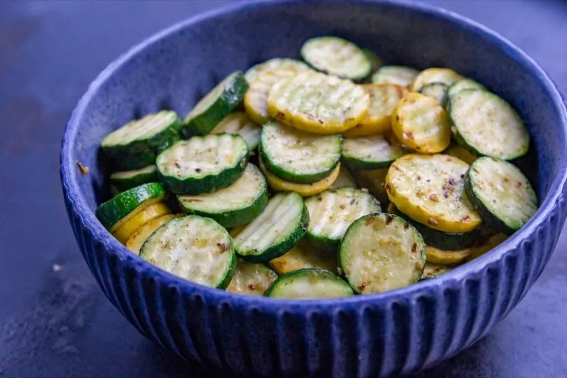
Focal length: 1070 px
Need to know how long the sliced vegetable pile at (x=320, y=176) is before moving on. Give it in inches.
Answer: Roughly 7.1 inches at its longest.
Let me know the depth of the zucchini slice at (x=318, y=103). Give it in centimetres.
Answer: 47.0 centimetres or so.
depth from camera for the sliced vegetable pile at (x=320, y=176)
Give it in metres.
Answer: Maybe 0.443 metres.
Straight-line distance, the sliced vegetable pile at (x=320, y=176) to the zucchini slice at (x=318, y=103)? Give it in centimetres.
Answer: 4.3 centimetres or so.
